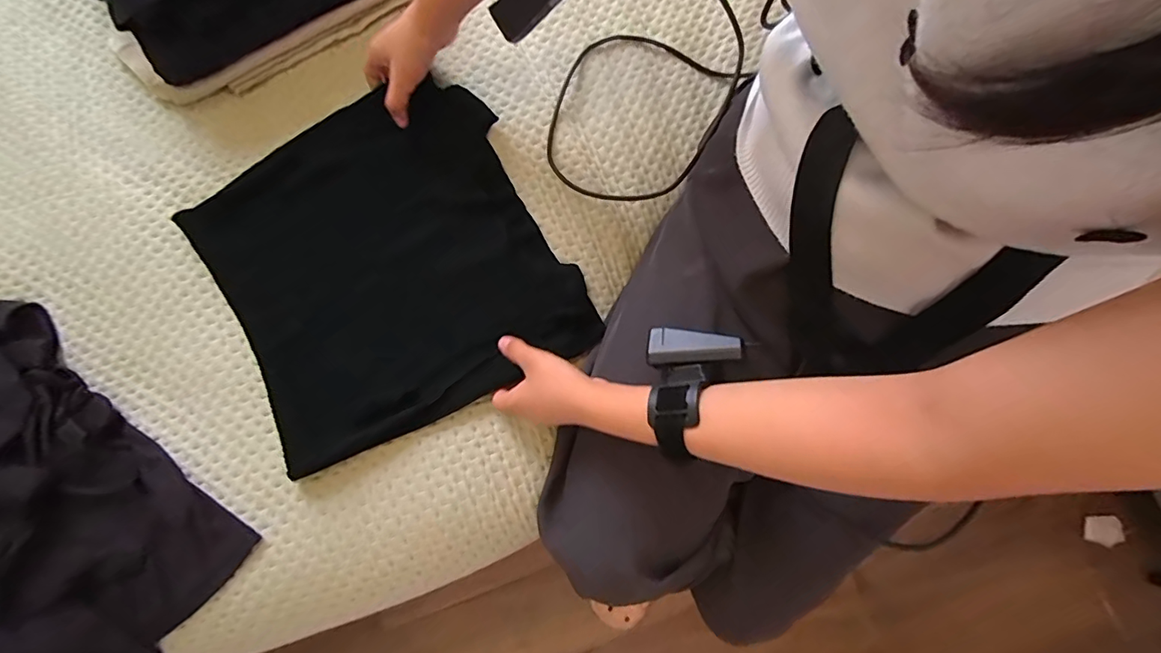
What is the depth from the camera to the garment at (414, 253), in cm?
48.5
